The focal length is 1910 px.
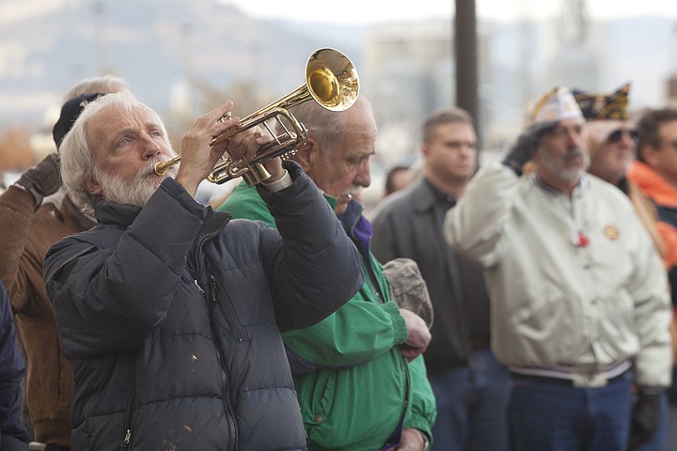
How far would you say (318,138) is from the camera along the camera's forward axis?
7.11 metres

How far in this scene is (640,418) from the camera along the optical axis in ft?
33.7

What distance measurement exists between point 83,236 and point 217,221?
39cm

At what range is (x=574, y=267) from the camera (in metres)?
9.81

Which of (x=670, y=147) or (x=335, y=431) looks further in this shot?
(x=670, y=147)

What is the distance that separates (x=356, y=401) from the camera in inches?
259

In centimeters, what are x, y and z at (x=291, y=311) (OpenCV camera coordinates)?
(-14, 26, 571)

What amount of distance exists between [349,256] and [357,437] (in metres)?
1.11

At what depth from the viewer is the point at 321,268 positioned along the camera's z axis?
5.56 meters

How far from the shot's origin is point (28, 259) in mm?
7055

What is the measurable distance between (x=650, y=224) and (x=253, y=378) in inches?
256

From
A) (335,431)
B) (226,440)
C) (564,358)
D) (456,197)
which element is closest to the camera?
(226,440)

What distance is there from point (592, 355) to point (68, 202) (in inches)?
132

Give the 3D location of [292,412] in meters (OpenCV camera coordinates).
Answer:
(-0.13, 0.53, 5.44)

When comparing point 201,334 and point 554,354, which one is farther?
point 554,354

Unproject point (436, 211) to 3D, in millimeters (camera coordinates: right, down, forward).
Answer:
(579, -80, 11227)

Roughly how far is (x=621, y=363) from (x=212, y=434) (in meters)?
5.10

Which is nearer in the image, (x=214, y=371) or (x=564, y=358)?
(x=214, y=371)

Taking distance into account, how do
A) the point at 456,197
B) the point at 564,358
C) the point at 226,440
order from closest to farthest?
1. the point at 226,440
2. the point at 564,358
3. the point at 456,197

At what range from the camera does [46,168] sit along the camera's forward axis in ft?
23.3

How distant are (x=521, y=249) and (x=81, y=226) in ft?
11.0

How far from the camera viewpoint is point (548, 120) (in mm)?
10306

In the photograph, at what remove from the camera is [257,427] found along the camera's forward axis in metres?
5.23
